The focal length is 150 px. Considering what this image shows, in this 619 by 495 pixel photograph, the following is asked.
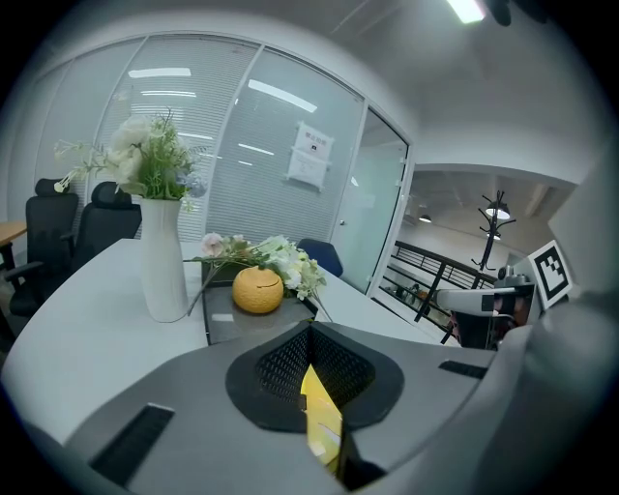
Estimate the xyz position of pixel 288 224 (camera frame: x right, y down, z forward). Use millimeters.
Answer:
(-163, -202, 1182)

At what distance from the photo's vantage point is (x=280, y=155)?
972 millimetres

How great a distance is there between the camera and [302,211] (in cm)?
119.9

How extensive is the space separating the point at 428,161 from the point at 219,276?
2.525 m

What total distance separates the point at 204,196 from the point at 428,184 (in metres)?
4.469

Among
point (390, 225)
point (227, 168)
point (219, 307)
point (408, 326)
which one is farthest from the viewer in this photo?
point (390, 225)

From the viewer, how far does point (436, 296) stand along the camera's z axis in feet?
0.508

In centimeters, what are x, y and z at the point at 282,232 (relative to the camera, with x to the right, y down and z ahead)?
(-21.1, -13.8, 118.1)

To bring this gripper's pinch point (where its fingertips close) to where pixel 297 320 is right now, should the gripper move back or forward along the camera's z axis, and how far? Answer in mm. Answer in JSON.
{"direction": "forward", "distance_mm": 147}

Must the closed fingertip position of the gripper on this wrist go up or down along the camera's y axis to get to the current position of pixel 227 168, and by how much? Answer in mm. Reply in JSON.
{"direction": "up", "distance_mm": 607}

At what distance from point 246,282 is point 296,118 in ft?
4.203

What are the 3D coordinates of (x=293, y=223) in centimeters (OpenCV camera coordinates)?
(-12.5, -21.3, 120.0)

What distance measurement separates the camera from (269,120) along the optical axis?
2.779 feet

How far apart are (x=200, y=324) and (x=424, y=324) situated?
6.946 ft

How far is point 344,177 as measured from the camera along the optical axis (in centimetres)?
126.9

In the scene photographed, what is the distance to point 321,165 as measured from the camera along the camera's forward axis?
1.128m

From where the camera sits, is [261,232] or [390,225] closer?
[261,232]

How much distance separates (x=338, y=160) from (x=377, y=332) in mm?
1326

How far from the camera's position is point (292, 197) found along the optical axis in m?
1.124

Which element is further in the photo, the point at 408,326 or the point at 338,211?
the point at 338,211

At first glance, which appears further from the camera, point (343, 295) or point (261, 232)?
point (261, 232)

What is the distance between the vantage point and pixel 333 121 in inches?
40.71

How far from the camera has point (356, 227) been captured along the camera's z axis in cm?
207.7

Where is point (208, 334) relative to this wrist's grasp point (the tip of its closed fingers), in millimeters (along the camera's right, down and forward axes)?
(-144, 62, 50)

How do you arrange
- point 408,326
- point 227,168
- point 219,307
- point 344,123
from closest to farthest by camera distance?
point 219,307, point 408,326, point 227,168, point 344,123

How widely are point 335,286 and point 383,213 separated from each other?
168.2 centimetres

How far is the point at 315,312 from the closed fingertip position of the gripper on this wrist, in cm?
18.7
